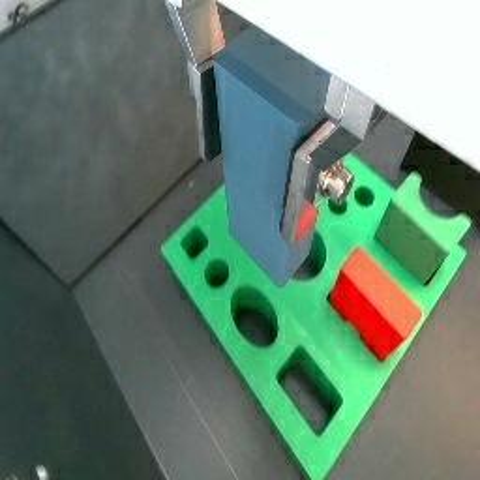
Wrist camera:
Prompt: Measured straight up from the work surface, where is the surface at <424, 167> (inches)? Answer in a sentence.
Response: Its height is 0.8 in.

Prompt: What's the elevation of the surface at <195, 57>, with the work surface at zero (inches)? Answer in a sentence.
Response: It's 9.7 in up.

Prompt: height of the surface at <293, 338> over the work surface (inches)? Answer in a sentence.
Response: Its height is 1.9 in.

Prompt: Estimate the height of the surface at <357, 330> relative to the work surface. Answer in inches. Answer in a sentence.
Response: Its height is 2.0 in.

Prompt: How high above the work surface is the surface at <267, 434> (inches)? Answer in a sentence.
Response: It's 0.0 in up.

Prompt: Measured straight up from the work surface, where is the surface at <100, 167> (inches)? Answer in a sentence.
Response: Its height is 2.2 in.

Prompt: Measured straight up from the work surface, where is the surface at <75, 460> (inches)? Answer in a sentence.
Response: Its height is 3.4 in.

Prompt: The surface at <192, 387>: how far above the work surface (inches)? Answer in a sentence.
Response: It's 0.0 in up.

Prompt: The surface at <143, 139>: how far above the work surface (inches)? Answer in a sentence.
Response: It's 2.0 in up.

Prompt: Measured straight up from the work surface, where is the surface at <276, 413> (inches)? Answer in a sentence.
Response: It's 1.9 in up.

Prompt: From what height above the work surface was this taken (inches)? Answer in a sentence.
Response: The camera is at 12.9 in.

